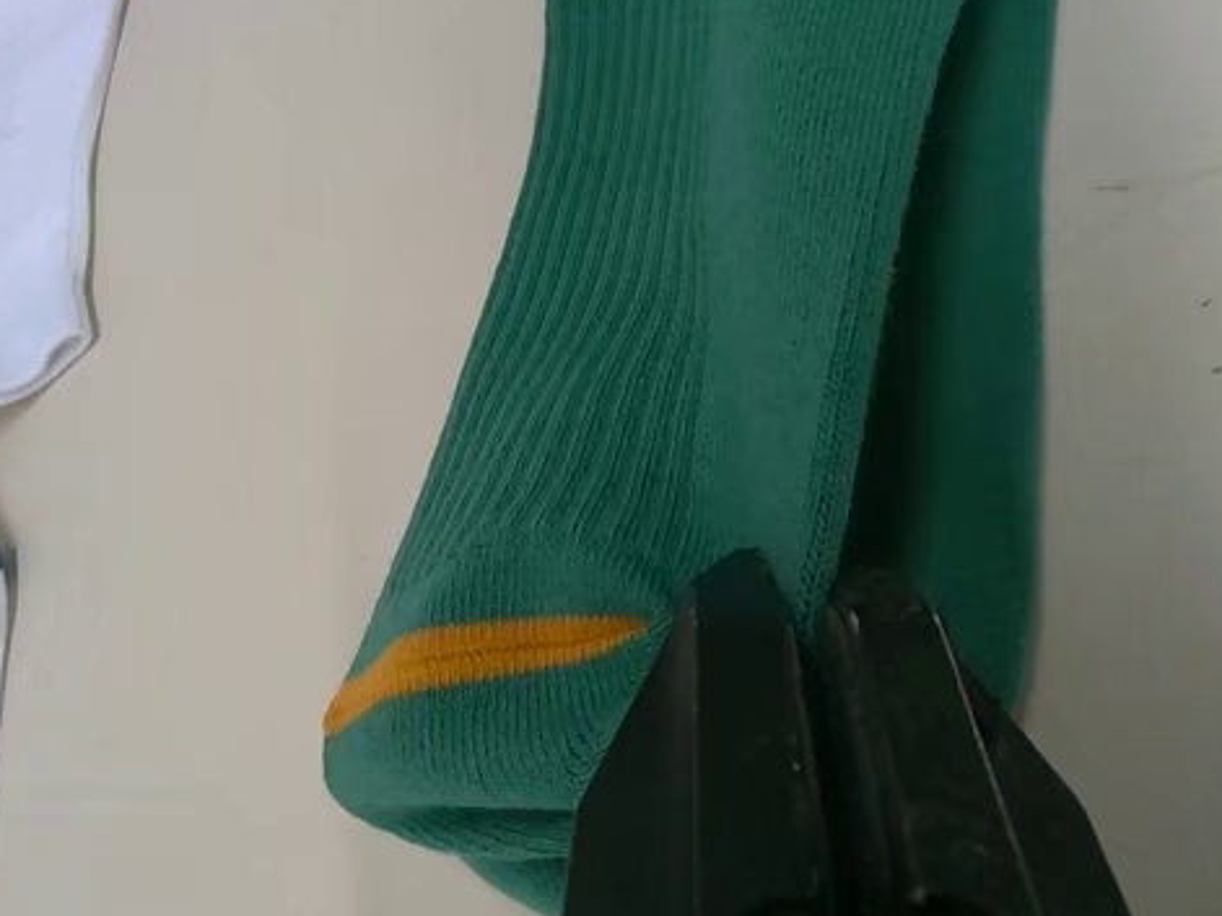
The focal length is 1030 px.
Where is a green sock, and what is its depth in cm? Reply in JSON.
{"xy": [626, 483], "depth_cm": 11.2}
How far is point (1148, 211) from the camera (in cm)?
11.3
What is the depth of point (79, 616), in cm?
21.4
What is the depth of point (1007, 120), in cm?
12.2
